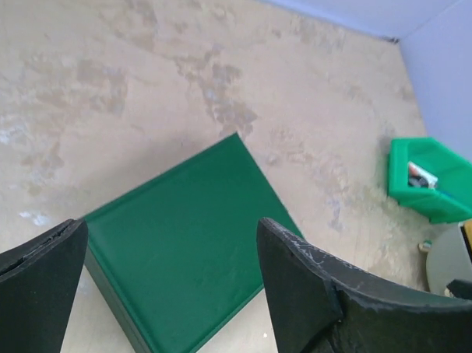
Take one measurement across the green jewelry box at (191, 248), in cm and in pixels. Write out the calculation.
Physical span ≈ 16.7 cm
Endpoints: (152, 180), (232, 317)
Span in the image = √((232 - 152)² + (317 - 180)²) = 159 px
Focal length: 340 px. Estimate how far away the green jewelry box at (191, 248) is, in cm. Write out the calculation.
Depth = focal length · physical span / span in the image = 340 · 16.7 / 159 = 35.7 cm
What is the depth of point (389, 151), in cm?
69.2
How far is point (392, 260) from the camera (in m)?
0.597
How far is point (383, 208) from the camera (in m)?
0.629
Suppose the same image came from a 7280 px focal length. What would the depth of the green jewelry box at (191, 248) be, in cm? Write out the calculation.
Depth = focal length · physical span / span in the image = 7280 · 16.7 / 159 = 764.6 cm
